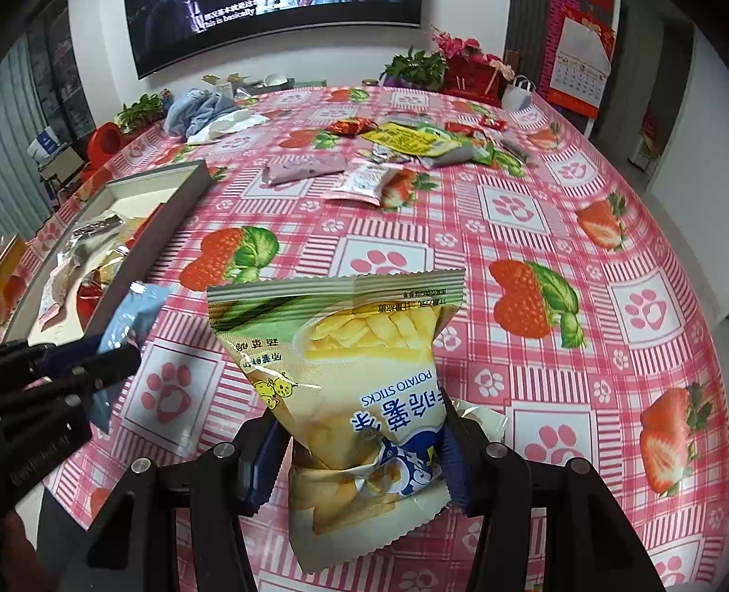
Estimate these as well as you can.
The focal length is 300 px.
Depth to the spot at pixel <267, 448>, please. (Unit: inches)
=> 3.0
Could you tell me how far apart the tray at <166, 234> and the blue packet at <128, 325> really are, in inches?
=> 5.8
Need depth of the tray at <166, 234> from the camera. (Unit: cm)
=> 24.4
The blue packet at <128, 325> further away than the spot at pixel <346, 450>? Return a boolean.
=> True
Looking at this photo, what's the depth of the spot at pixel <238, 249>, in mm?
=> 236
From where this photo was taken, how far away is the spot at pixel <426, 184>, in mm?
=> 295
